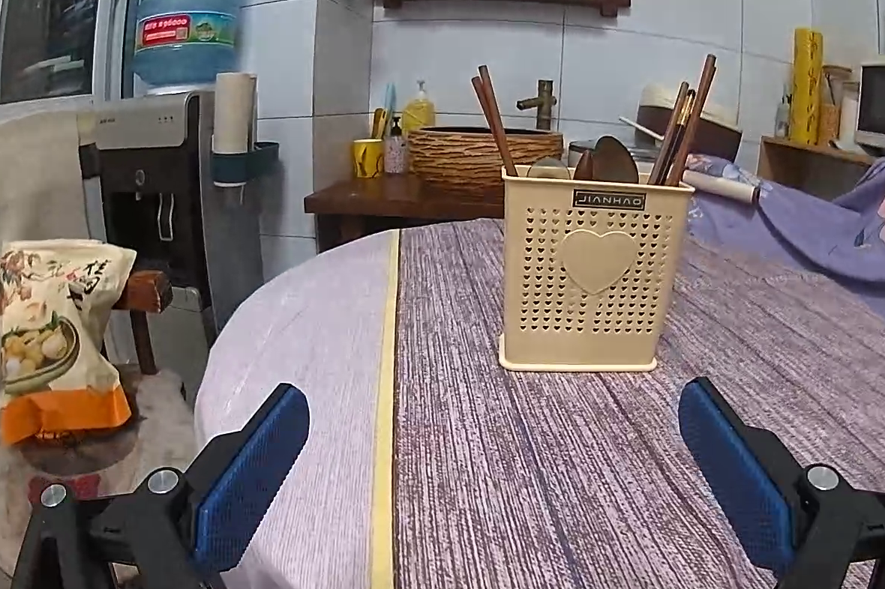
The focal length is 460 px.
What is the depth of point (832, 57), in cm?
109.3
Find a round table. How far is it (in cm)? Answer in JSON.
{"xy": [571, 497], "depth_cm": 23.1}
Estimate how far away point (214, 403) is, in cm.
28.1
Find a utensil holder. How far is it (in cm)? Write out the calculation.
Location: (595, 273)
Edges: (504, 266), (674, 278)
Size in the image = √((674 - 504)² + (278 - 266)²) = 170 px
Actual size ≈ 13.1 cm
Depth = focal length × actual size / size in the image = 460 × 13.1 / 170 = 35.4 cm
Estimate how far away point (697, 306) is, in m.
0.488
